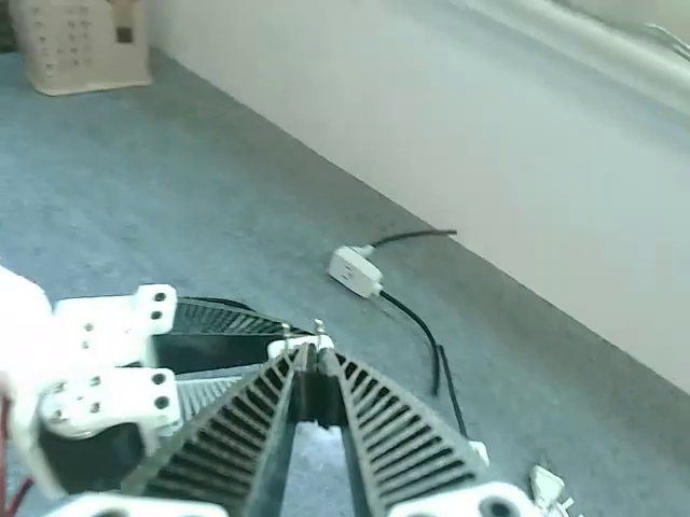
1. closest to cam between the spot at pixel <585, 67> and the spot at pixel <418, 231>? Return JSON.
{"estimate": "spot at pixel <585, 67>"}
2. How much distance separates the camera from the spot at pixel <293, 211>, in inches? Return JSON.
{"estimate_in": 20.7}
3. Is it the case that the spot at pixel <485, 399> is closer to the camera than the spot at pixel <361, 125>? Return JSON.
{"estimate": true}
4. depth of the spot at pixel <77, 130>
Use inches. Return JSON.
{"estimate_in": 20.7}
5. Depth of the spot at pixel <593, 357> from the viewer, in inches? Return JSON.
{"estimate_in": 19.2}
